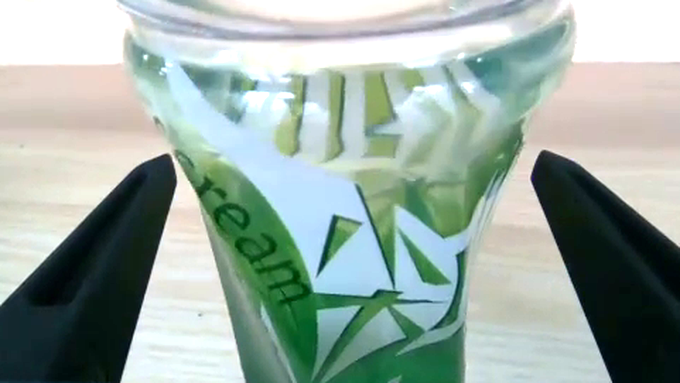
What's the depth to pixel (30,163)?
I'd estimate 13.4 inches.

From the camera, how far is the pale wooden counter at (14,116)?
The depth is 15.8 inches.

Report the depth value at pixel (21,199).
Roughly 11.9 inches.

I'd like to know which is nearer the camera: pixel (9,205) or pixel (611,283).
That would be pixel (611,283).

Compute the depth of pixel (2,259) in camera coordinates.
About 10.1 inches from the camera.

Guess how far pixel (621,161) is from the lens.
Somewhere near 11.4 inches.

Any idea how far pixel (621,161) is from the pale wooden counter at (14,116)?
Approximately 18.9 inches.

